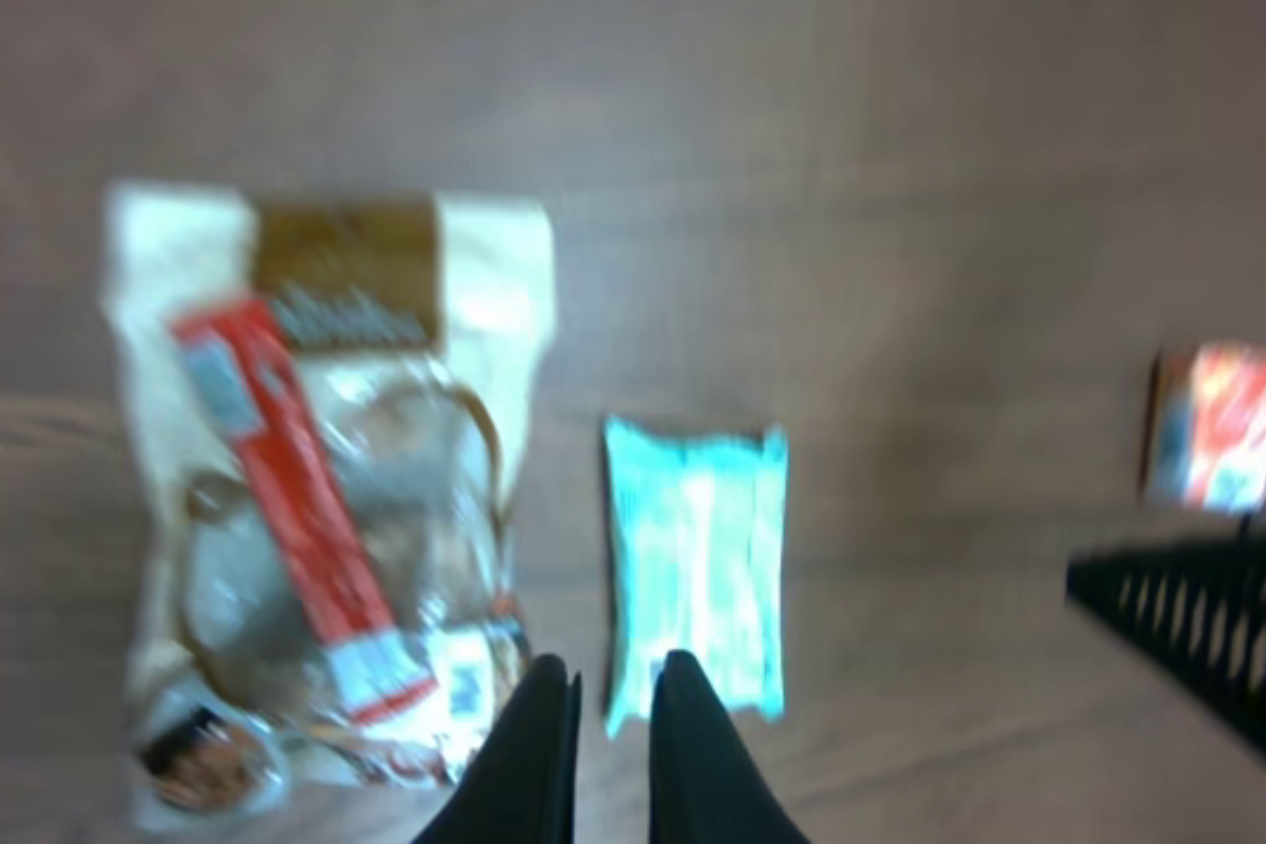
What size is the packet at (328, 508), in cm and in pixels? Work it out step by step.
True span ≈ 21.2 cm
Endpoints: (328, 207), (328, 781)
Span in pixels = 781 − 207 = 574 px
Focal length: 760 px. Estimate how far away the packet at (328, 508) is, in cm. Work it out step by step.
Distance from the camera = focal length × true span / span in pixels = 760 × 21.2 / 574 = 28.1 cm
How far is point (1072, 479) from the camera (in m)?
0.389
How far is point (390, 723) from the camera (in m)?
0.280
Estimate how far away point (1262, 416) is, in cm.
37.8
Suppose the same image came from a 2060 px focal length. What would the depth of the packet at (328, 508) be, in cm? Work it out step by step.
Distance from the camera = focal length × true span / span in pixels = 2060 × 21.2 / 574 = 76.1 cm
